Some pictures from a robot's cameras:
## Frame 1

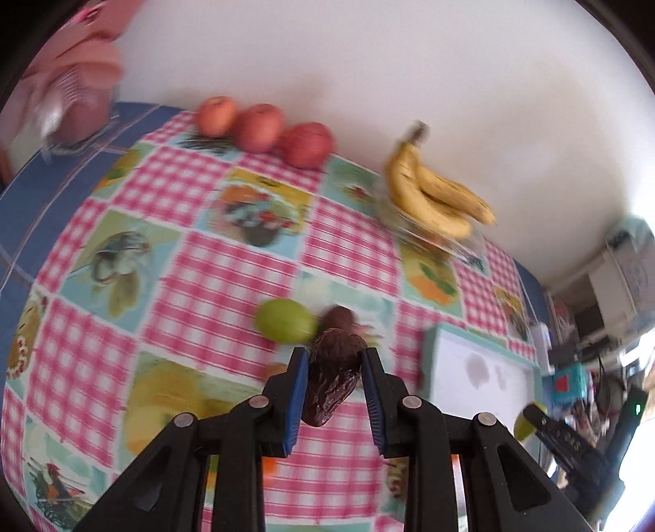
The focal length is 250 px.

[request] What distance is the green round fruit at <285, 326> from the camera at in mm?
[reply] approximately 197 millimeters
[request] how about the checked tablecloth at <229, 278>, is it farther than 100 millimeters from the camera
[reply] yep
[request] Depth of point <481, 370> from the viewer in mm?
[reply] approximately 299 millimeters
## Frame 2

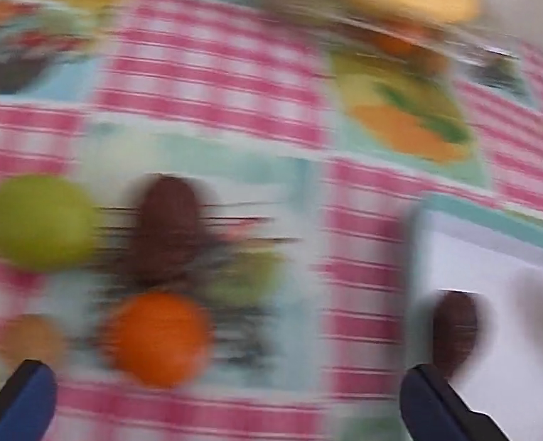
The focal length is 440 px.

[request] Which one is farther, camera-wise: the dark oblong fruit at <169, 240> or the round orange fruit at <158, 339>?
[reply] the dark oblong fruit
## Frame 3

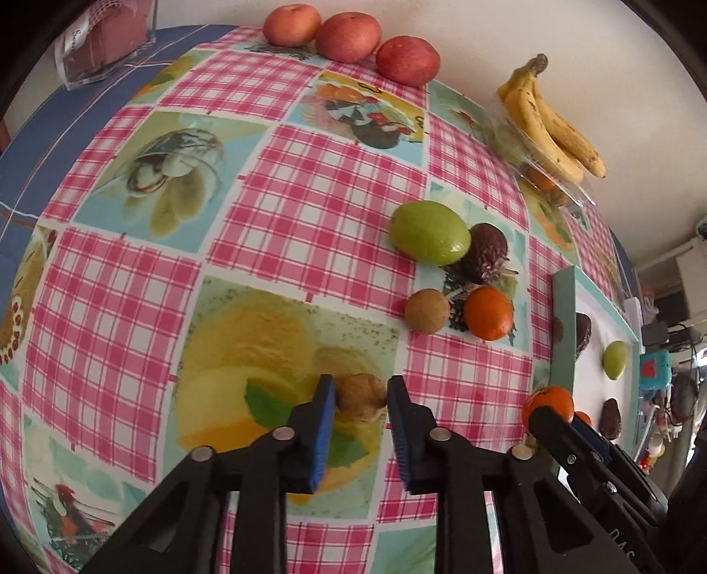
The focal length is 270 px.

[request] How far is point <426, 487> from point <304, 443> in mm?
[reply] approximately 39 millimeters
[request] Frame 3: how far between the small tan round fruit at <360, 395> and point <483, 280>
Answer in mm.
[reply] approximately 117 millimeters
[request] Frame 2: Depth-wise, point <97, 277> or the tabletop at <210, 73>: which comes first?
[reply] point <97, 277>
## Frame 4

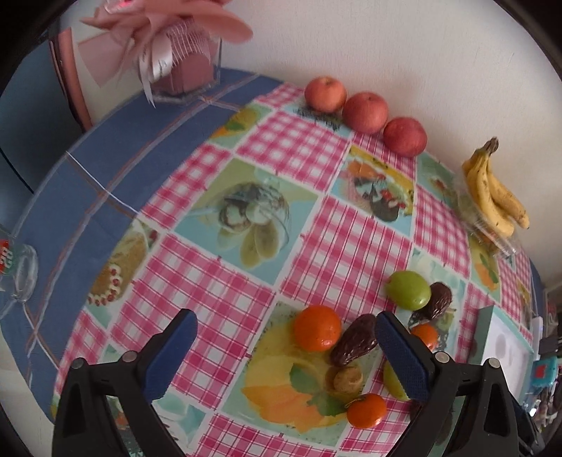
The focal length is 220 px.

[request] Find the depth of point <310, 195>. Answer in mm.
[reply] approximately 234 millimeters
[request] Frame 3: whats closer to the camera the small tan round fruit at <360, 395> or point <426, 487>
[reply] point <426, 487>
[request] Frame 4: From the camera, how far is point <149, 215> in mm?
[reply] approximately 196 millimeters
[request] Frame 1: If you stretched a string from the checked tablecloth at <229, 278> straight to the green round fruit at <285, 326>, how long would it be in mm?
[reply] approximately 78 millimeters
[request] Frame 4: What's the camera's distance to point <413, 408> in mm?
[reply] approximately 156 millimeters
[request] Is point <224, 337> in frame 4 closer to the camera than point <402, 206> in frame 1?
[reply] yep
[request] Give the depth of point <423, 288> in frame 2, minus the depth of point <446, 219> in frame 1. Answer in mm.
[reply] -135 millimeters
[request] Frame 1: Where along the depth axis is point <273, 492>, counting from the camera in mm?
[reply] approximately 154 millimeters
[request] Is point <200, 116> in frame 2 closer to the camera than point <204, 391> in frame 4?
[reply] nope
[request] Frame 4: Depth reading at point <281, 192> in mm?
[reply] approximately 230 millimeters
